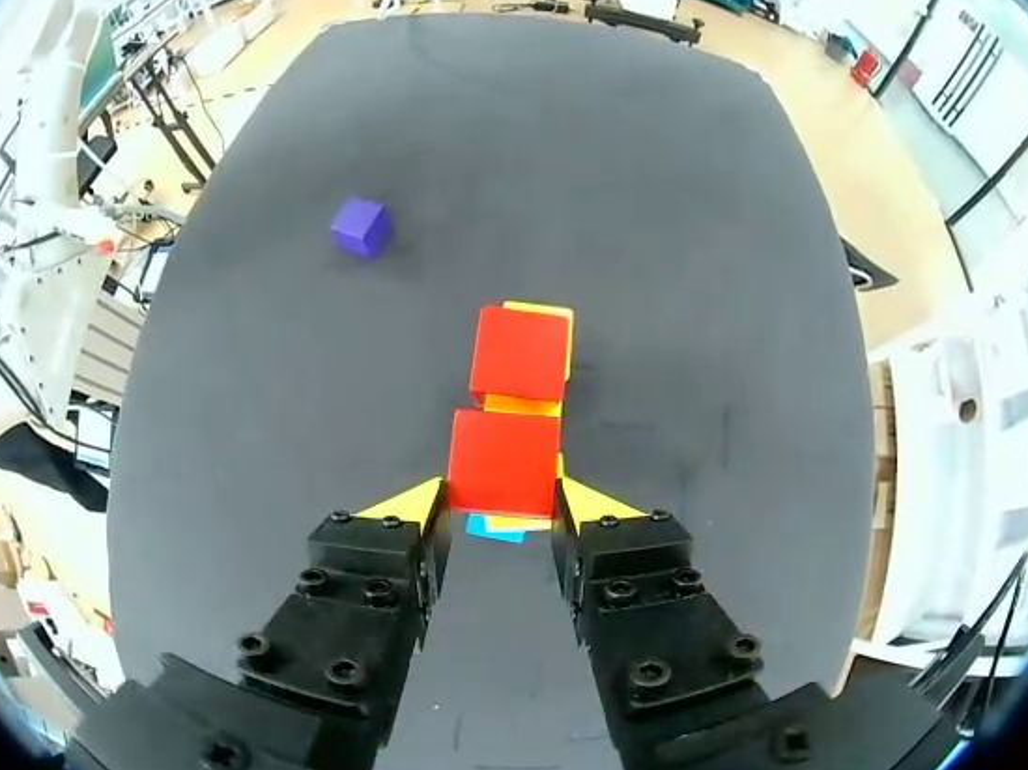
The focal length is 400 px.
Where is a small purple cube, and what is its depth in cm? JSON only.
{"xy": [363, 227], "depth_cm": 24.8}
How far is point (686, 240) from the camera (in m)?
0.290
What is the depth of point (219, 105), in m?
1.498
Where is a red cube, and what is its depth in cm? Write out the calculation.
Location: (499, 451)
Edges: (449, 459), (555, 468)
Span in the image = √((555 - 449)² + (468 - 459)²) = 106 px
Real span ≈ 3.0 cm
Distance = focal length · real span / span in the image = 400 · 3.0 / 106 = 11.3 cm
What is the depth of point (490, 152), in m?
0.313
